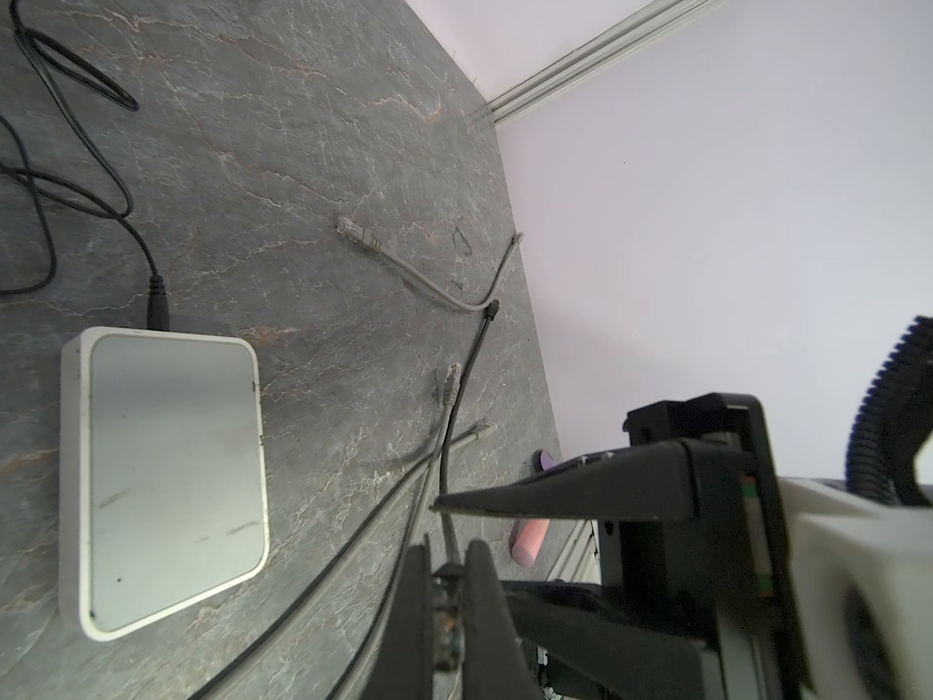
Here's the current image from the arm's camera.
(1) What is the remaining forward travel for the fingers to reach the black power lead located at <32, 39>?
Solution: Something like 14.4 cm.
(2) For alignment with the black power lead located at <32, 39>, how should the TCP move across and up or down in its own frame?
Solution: Move 16.9 cm left and 12.0 cm up.
